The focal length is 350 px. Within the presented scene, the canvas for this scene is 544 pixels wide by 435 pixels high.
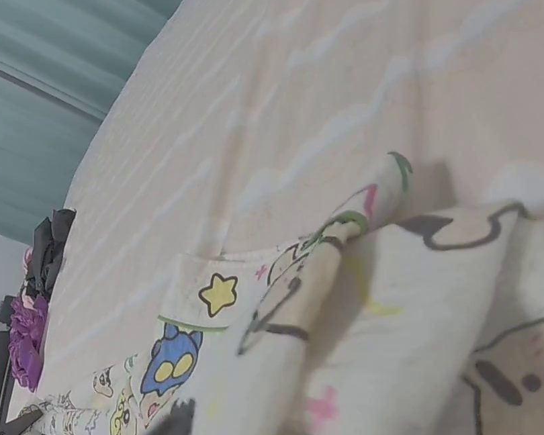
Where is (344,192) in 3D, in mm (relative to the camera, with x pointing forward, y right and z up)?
(148, 31, 10)

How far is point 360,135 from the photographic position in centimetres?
15.1

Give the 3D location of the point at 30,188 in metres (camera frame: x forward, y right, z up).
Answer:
(2.027, -1.620, 0.210)

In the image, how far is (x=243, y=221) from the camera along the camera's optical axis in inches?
7.77

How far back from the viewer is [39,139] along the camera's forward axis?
1.734 meters

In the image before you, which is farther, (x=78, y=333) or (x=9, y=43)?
(x=9, y=43)

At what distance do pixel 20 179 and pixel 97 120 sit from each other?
819 millimetres

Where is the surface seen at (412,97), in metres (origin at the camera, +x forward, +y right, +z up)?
(0.136, 0.059, 0.050)

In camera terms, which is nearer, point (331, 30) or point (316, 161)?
point (316, 161)

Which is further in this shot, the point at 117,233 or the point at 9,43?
the point at 9,43

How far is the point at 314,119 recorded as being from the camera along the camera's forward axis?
18.2 centimetres

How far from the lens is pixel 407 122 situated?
133 millimetres

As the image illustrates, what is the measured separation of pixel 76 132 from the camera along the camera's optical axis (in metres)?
1.734

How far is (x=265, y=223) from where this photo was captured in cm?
18.1

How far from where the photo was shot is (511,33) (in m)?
0.109

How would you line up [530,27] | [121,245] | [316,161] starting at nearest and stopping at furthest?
[530,27] < [316,161] < [121,245]

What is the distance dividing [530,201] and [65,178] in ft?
7.778

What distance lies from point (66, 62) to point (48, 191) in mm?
1022

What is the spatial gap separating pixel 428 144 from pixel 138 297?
25.5cm

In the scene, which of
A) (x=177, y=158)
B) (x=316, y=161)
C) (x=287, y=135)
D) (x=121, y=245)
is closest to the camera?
(x=316, y=161)

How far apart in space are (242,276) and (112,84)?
67.51 inches

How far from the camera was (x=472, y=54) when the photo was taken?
120 mm

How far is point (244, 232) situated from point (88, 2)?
1570 mm
